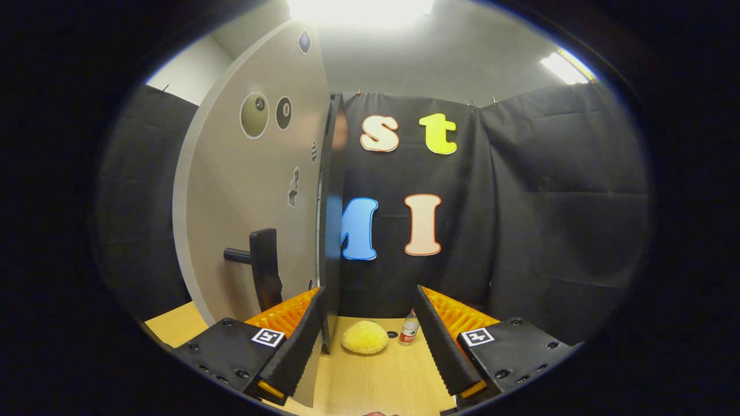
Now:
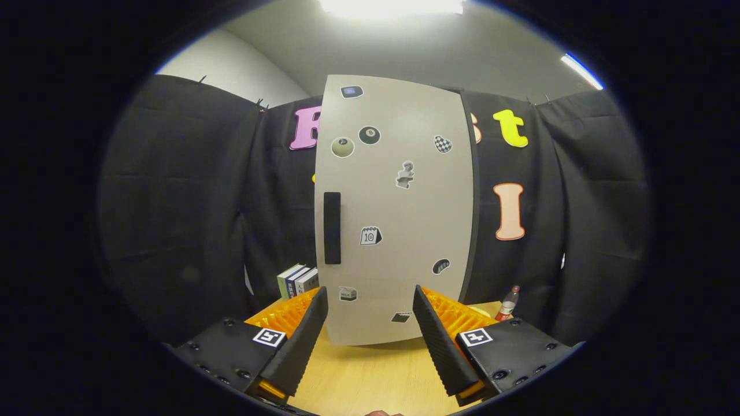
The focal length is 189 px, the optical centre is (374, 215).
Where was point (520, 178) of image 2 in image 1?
[440, 188]
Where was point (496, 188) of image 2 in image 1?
[407, 200]
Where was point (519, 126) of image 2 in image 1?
[449, 131]
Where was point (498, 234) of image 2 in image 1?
[408, 249]
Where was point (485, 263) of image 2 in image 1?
[392, 277]
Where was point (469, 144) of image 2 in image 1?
[318, 154]
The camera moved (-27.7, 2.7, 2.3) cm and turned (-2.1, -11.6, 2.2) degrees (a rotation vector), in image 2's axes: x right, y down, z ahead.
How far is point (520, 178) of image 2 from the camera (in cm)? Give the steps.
In image 1: (440, 188)
Lens distortion: too large to triangulate
Estimated depth ≈ 72.9 cm
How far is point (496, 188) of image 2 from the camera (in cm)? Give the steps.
In image 1: (407, 200)
Lens distortion: too large to triangulate
Estimated depth ≈ 77.1 cm
